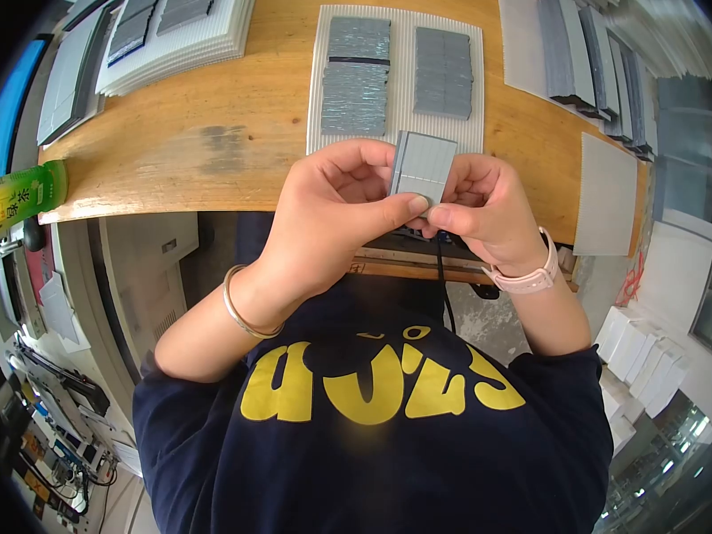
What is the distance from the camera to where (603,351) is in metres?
1.229

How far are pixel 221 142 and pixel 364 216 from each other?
16.3 centimetres

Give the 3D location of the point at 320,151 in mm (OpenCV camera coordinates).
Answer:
(-21, -66, 147)

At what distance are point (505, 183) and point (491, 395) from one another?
162 millimetres

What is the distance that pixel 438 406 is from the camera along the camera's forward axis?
0.183 meters

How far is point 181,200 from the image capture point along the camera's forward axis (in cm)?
21.9

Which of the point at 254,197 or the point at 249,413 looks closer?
the point at 249,413

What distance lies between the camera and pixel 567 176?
230 millimetres

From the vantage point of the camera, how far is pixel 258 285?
16.0cm

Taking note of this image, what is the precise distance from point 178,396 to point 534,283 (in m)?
0.315

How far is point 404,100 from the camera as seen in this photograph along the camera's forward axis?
0.200 meters

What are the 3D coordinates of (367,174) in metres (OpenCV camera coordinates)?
(0.007, -0.061, 0.174)

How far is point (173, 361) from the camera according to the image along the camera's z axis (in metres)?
0.196

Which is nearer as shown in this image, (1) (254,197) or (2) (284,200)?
(2) (284,200)

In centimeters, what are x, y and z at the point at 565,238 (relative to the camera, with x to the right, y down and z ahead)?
(25.2, -3.8, 25.7)

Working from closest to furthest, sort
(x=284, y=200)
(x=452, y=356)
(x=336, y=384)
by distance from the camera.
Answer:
(x=284, y=200) → (x=336, y=384) → (x=452, y=356)

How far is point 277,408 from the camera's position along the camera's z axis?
163 millimetres

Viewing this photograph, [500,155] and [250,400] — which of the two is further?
[500,155]

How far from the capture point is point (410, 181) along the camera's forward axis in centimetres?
14.8

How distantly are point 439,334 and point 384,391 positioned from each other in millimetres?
87

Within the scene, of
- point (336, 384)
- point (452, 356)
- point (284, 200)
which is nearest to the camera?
point (284, 200)

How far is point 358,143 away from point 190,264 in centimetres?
100.3

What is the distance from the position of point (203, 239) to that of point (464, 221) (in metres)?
0.997
